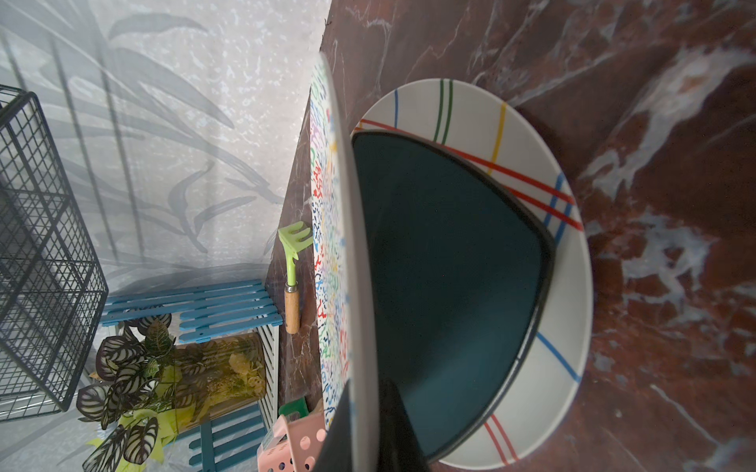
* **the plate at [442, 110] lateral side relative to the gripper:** right
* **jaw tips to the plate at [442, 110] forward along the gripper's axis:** 12.1 cm
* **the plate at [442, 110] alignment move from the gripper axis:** right 4.4 cm, up 8.0 cm
